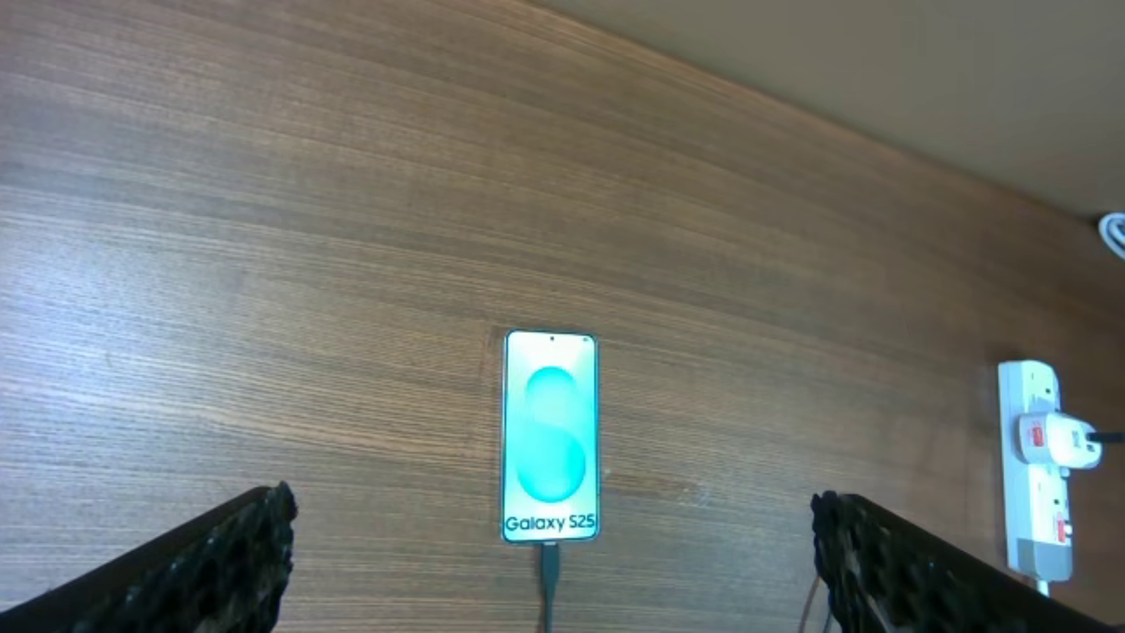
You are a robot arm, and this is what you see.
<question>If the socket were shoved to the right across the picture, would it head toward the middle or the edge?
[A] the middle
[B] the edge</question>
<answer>[B]</answer>
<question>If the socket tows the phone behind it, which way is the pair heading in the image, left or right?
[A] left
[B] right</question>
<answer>[B]</answer>
